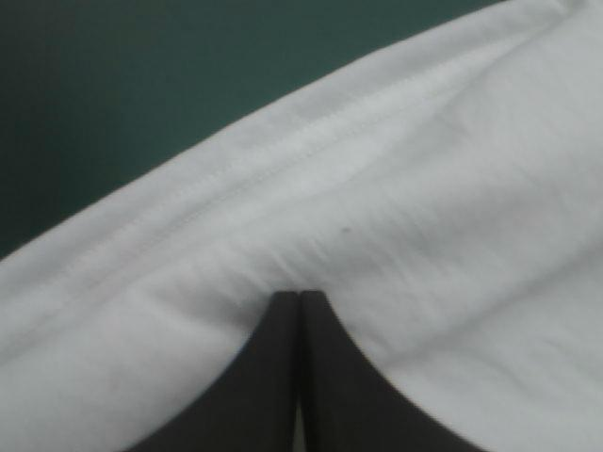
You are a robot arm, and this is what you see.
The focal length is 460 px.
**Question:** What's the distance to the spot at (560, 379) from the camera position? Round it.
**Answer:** 13 centimetres

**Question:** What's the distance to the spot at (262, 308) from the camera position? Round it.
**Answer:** 12 centimetres

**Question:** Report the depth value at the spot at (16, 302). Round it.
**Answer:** 12 centimetres

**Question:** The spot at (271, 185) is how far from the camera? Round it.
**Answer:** 13 centimetres

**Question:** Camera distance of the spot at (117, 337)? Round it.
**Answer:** 11 centimetres

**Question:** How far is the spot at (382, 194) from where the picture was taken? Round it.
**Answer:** 13 centimetres

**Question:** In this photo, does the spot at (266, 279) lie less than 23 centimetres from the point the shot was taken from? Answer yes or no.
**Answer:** Yes

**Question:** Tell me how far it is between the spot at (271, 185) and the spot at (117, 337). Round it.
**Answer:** 5 centimetres

